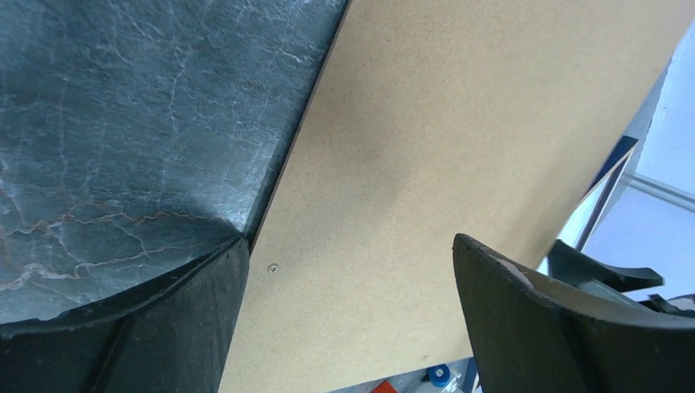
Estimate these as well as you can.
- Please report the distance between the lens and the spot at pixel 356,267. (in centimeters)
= 20.8
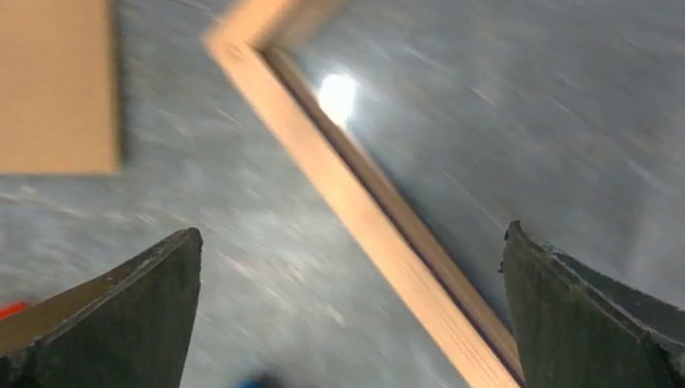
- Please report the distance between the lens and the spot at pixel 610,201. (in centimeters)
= 20.0
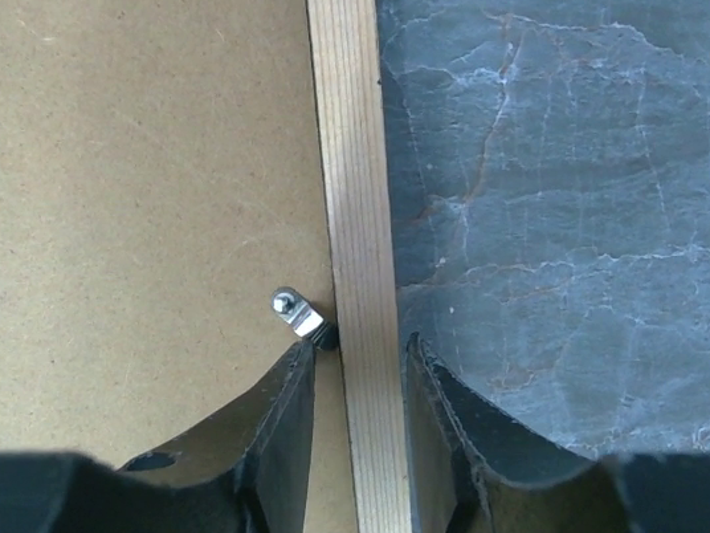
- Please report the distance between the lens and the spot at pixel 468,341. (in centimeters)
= 16.7
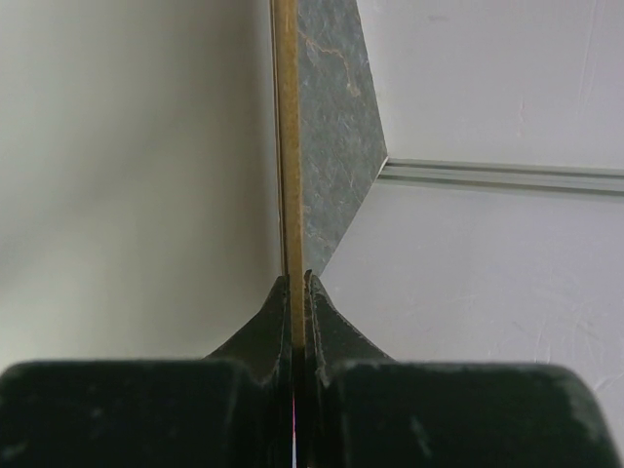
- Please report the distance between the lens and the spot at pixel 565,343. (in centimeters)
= 40.7
